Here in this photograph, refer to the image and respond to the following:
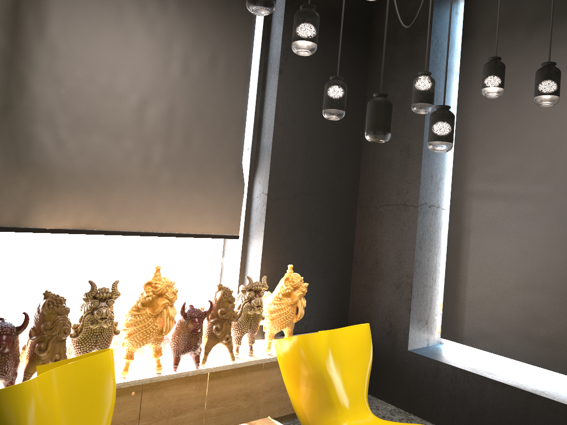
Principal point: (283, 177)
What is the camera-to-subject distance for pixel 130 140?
3.47 m

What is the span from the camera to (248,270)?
4.07 meters

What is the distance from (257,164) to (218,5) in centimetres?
132

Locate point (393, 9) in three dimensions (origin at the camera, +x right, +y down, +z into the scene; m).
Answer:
(1.04, -1.58, 4.62)

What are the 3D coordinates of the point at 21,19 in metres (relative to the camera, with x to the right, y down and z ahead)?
(-1.60, -0.97, 2.99)

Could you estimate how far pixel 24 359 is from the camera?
2.79 meters

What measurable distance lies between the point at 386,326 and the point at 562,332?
1352 mm

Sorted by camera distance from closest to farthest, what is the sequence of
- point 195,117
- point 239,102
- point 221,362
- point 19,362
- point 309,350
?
point 19,362, point 309,350, point 221,362, point 195,117, point 239,102

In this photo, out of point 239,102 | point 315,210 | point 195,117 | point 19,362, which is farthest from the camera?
point 315,210

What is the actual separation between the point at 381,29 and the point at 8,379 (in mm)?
4044

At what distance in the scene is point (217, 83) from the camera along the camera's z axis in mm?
3925

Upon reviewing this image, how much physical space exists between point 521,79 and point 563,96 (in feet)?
1.23

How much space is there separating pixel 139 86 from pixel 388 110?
197 cm

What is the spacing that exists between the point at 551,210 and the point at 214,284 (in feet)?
9.17

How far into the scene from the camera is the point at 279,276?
408 centimetres

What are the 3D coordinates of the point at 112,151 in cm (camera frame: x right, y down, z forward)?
(-118, -18, 338)

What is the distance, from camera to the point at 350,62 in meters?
4.60

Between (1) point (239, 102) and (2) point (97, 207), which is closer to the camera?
(2) point (97, 207)

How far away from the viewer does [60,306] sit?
100 inches

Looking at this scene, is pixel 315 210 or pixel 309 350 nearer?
pixel 309 350

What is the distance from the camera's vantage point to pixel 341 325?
4.58 m

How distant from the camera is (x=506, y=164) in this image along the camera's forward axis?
13.4ft
